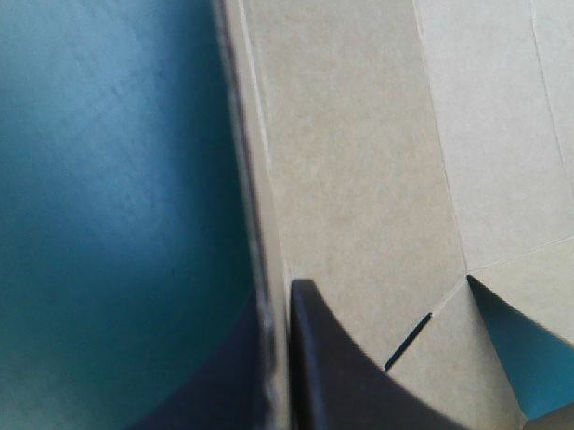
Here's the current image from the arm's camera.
Please tell me the depth of the point at 123,397 as seen from the camera. In centimetres, please. 26.0 cm.
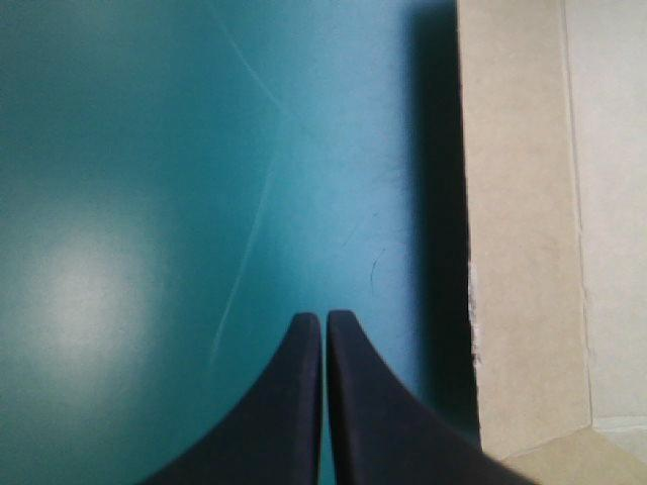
Please tell me the depth of the point at 96,307 as seen from the camera. In centimetres, please. 27.4 cm.
